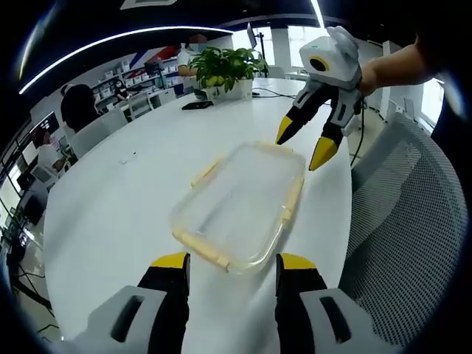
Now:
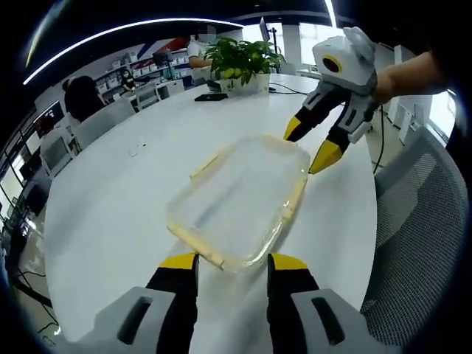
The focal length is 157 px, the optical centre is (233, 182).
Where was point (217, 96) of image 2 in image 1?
[203, 104]
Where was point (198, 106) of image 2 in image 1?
[186, 114]
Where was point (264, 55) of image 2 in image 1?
[246, 62]
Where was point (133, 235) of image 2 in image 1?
[122, 230]
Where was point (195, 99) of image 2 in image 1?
[183, 108]
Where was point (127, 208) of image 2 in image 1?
[118, 208]
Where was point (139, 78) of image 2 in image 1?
[131, 87]
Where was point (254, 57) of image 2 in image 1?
[236, 65]
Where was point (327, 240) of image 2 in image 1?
[293, 229]
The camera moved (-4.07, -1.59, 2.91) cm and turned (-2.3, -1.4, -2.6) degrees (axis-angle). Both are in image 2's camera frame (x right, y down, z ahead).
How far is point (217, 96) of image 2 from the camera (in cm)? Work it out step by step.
Same point in image 1: (203, 104)
Lens distortion: too large to triangulate
Depth by eye ~ 68.8 cm
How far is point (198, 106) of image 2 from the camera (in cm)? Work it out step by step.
Same point in image 1: (186, 114)
Lens distortion: too large to triangulate
Depth by eye ~ 62.8 cm
